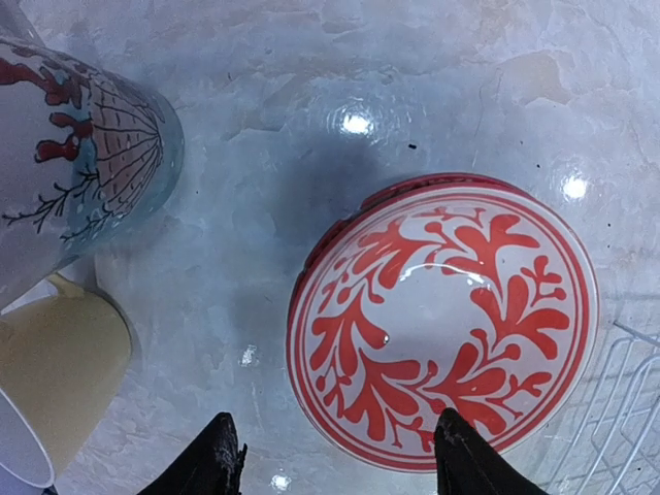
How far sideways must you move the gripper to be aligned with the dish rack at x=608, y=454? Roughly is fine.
24cm to the right
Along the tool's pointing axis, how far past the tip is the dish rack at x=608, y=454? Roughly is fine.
5cm
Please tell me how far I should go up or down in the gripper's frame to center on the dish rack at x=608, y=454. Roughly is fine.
17cm down
